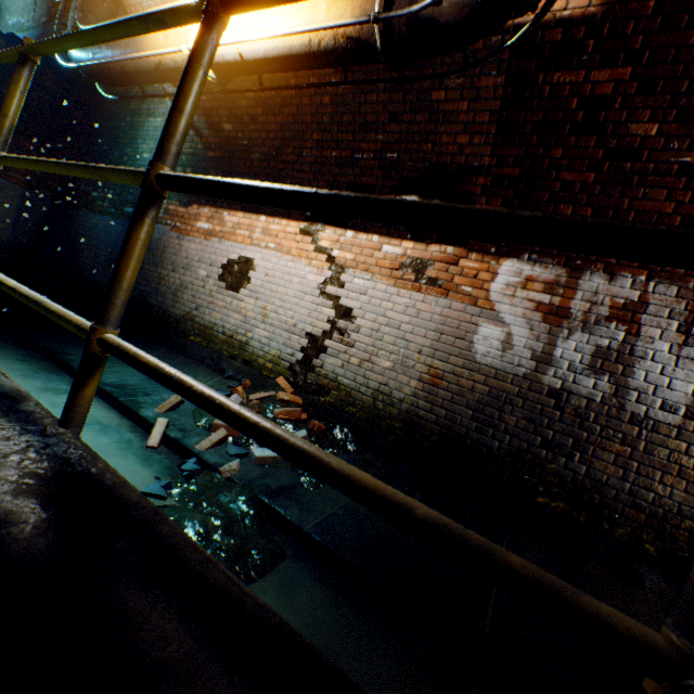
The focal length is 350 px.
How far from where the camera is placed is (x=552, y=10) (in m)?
2.73

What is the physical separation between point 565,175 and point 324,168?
2744 millimetres

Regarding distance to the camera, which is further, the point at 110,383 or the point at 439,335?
the point at 110,383

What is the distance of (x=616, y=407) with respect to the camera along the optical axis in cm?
297

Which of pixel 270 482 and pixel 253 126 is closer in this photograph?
pixel 270 482

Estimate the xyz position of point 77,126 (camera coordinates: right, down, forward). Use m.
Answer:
(-6.24, -5.11, 8.04)

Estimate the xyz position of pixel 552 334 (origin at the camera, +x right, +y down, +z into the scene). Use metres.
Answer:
(1.92, -0.12, 3.25)

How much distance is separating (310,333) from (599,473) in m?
3.24

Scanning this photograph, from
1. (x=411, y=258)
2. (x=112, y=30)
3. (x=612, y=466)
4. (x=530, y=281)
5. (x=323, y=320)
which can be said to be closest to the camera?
(x=112, y=30)

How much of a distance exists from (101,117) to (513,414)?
1030 centimetres

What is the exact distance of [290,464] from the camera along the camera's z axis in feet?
10.7

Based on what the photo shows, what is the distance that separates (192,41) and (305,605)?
184 inches

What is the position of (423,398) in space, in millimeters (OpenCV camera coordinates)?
(817, 550, 3707)

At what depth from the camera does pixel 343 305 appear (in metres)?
4.27

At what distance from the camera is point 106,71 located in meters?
4.21

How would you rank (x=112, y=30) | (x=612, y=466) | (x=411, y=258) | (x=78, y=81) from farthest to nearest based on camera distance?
(x=78, y=81) → (x=411, y=258) → (x=612, y=466) → (x=112, y=30)

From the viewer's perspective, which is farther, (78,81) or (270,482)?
(78,81)

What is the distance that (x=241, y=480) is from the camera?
2.83 m

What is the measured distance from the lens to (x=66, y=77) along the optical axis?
7.85m

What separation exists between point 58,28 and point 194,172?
7.37 feet

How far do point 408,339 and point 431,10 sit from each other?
2656 millimetres

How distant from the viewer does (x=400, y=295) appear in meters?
3.98

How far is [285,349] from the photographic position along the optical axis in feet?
15.1
